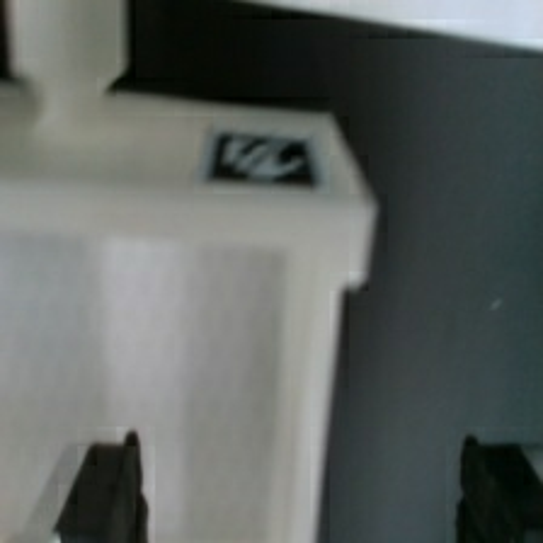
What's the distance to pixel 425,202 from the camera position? Around 10.9 cm.
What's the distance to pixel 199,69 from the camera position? Around 9.8 cm.
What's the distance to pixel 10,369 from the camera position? Around 11.3 cm.
